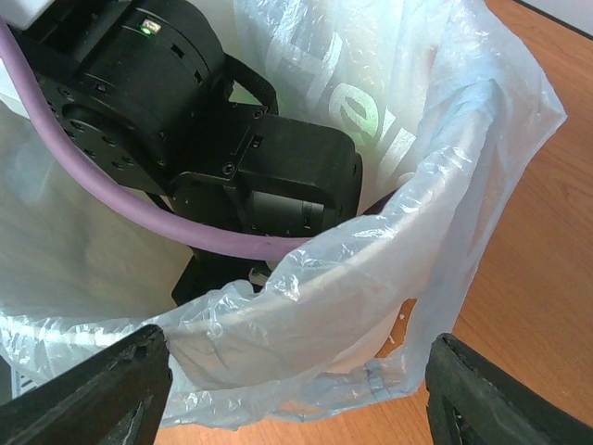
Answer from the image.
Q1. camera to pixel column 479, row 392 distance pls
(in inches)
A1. 2.8

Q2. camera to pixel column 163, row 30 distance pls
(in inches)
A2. 6.1

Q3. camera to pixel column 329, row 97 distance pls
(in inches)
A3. 9.4

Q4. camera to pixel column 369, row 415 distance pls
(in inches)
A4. 12.8

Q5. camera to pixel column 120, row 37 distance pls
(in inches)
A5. 5.8

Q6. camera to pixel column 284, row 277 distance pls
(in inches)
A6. 3.7

